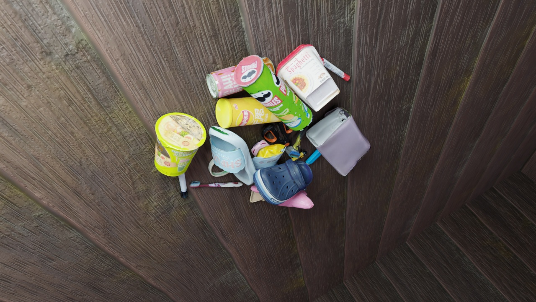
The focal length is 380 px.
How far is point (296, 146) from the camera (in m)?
1.148
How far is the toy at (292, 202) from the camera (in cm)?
117.2
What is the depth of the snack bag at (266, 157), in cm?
111.4
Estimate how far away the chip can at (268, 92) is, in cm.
85.9
